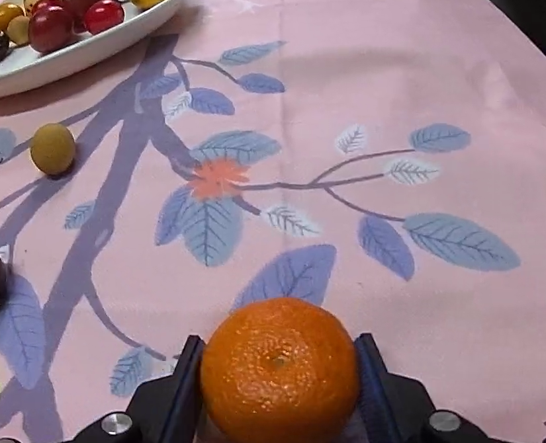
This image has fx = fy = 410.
camera proximity the spot at (134, 305) vs the spot at (220, 403): the spot at (220, 403)
the spot at (294, 435)/the spot at (505, 325) farther from lens: the spot at (505, 325)
farther target (the spot at (139, 342), the spot at (314, 317)): the spot at (139, 342)
true distance the spot at (220, 403) to the spot at (103, 176): 14 cm
the spot at (103, 176) depth: 19 cm
